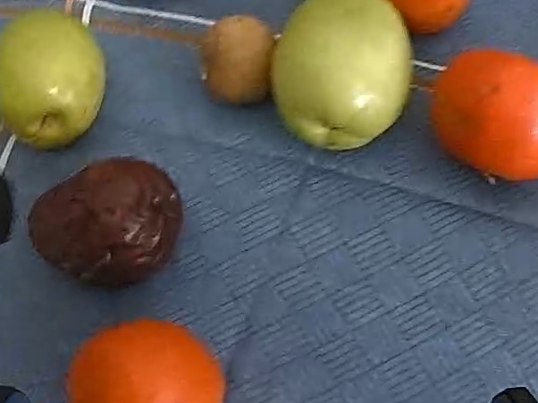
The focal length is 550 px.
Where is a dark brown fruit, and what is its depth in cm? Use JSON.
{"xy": [106, 224], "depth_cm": 12.7}
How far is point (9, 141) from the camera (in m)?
0.17
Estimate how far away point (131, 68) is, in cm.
17.4
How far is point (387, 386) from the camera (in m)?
0.13
